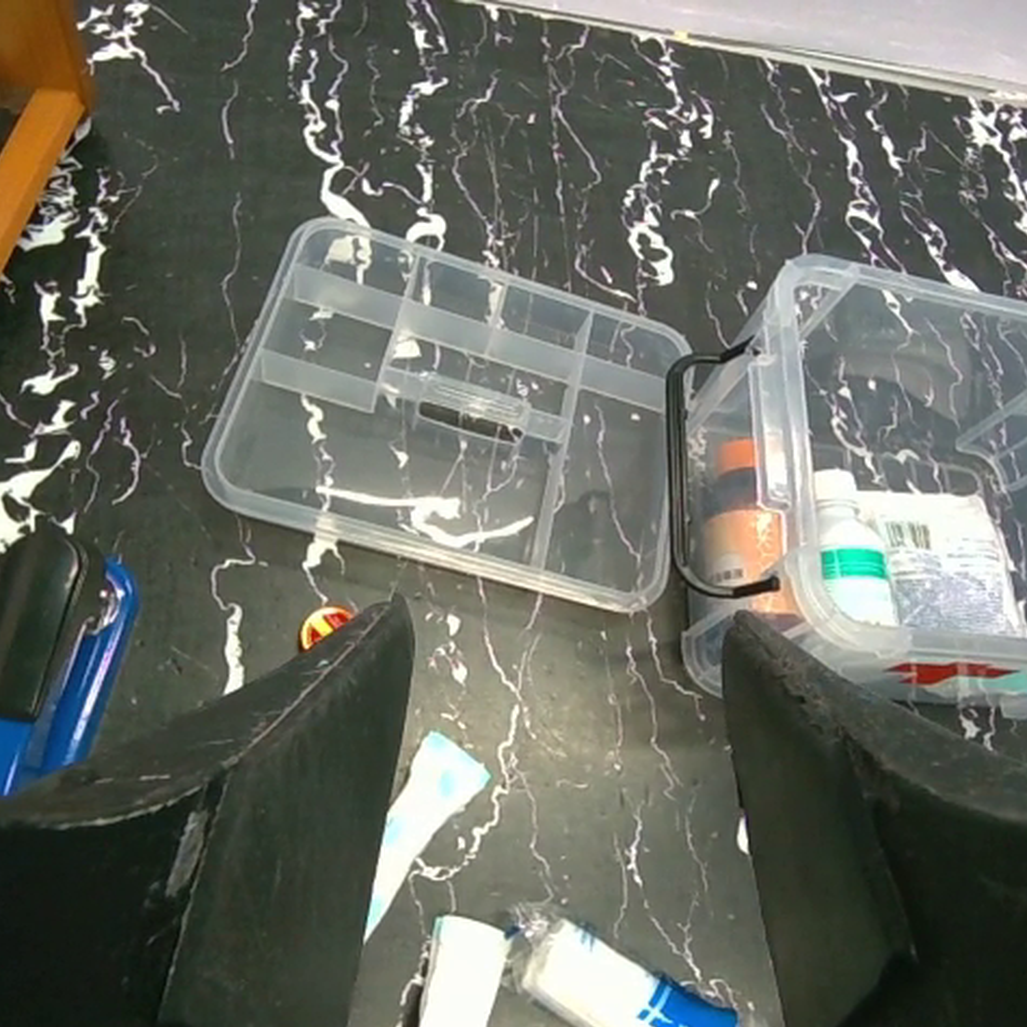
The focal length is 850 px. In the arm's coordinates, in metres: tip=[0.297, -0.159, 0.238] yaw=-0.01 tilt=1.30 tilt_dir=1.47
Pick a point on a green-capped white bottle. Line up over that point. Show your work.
Green-capped white bottle: pixel (842, 552)
Spot straight below the gripper: (409, 785)
Offset right in the picture ≈ 0.184 m
Offset up in the picture ≈ 0.105 m
Picture right, in the arm's axes = (cos(yaw), sin(yaw)) = (cos(-0.01), sin(-0.01)) = (1.000, -0.010)
Picture up, in the arm's axes = (-sin(yaw), cos(yaw)) = (0.010, 1.000)
Move = offset right · picture right + offset up · picture up = 0.184 · (1.000, -0.010) + 0.105 · (0.010, 1.000) = (0.185, 0.103) m
Goal = tip + move = (0.297, -0.159) + (0.185, 0.103) = (0.482, -0.056) m
Distance to move = √(0.185² + 0.103²) = 0.212 m
Already lined up (within 0.02 m)? 0.212 ≥ 0.02, so no
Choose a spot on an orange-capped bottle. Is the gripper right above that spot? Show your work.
Orange-capped bottle: pixel (740, 494)
Spot straight below the gripper: (409, 785)
Offset right in the picture ≈ 0.138 m
Offset up in the picture ≈ 0.131 m
Picture right, in the arm's axes = (cos(yaw), sin(yaw)) = (cos(-0.01), sin(-0.01)) = (1.000, -0.010)
Picture up, in the arm's axes = (-sin(yaw), cos(yaw)) = (0.010, 1.000)
Move = offset right · picture right + offset up · picture up = 0.138 · (1.000, -0.010) + 0.131 · (0.010, 1.000) = (0.139, 0.130) m
Goal = tip + move = (0.297, -0.159) + (0.139, 0.130) = (0.436, -0.029) m
Distance to move = √(0.139² + 0.130²) = 0.190 m
Lined up (within 0.02 m)? 0.190 ≥ 0.02, so no
